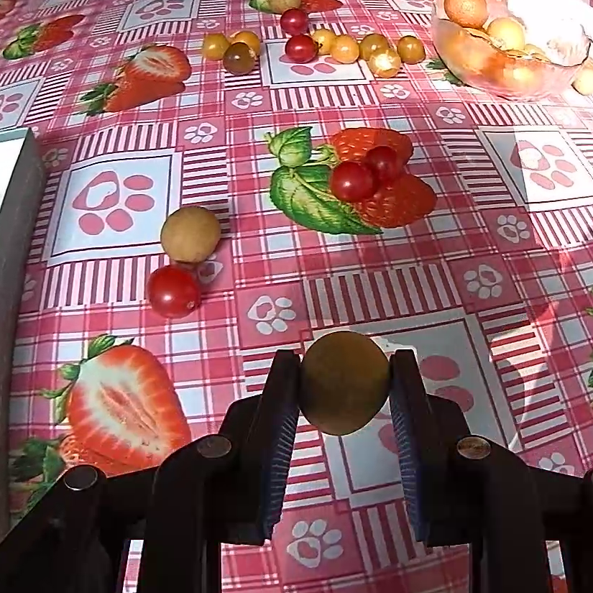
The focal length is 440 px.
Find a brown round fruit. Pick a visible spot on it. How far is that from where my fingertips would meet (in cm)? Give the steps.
Where the fingertips would meet: pixel (344, 364), depth ≈ 13.1 cm
Brown round fruit: pixel (342, 366), depth ≈ 10.9 cm
Ahead = object depth - fingertip depth = 10.9 - 13.1 = -2.2 cm
Right of the fingertips ≈ 0.0 cm
Down from the fingertips ≈ -0.5 cm
Total distance = √(ahead² + right² + down²) = √((-2.2)² + 0.0² + (-0.5)²) = 2.3 cm
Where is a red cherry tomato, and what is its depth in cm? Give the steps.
Position in the image: (175, 295)
Opposite edges: (173, 264), (173, 318)
Size in the image = 318 - 264 = 54 px
Real size ≈ 2.2 cm
Distance = focal length × real size / size in the image = 440 × 2.2 / 54 = 17.9 cm
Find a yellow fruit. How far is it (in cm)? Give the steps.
Position in the image: (190, 233)
Opposite edges: (190, 206), (190, 264)
Size in the image = 264 - 206 = 58 px
Real size ≈ 2.5 cm
Distance = focal length × real size / size in the image = 440 × 2.5 / 58 = 19.0 cm
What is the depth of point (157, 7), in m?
0.346
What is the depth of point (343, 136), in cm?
25.4
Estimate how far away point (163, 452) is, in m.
0.145
